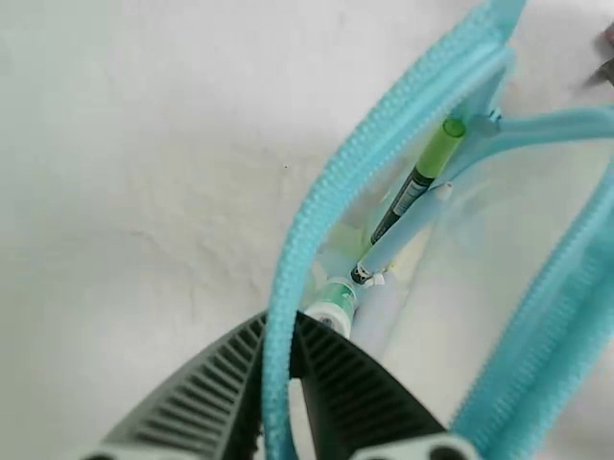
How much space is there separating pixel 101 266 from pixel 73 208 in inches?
1.79

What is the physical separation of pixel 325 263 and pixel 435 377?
10.1 centimetres

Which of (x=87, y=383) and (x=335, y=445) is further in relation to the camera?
(x=87, y=383)

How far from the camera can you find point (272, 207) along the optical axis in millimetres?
293

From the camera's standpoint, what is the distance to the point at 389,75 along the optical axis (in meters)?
0.298

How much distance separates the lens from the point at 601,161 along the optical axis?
11.25 inches

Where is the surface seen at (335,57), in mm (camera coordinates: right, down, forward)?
(19, -120, 300)

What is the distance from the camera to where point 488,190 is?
0.288 meters

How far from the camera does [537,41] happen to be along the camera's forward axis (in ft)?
0.964

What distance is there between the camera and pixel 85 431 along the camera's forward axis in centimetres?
28.4

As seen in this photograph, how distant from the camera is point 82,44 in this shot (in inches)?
12.23

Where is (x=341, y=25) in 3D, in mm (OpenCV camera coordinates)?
(23, -144, 302)

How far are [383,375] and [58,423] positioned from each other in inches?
10.82

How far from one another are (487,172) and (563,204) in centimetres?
5.2

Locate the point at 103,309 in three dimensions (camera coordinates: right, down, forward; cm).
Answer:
(-13.7, 5.2, 29.2)

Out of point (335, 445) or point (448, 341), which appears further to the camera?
point (448, 341)

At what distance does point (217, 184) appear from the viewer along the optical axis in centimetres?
29.7

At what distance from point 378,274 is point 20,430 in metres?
0.258

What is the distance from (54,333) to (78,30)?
0.214 meters

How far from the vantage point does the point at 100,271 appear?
29.4cm
